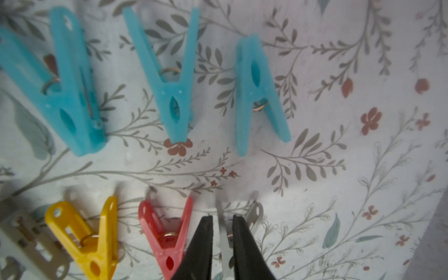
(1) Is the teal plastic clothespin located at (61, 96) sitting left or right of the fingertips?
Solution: Left.
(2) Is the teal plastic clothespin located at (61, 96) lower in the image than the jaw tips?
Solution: No.
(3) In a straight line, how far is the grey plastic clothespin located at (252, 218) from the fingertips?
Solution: 1 in.
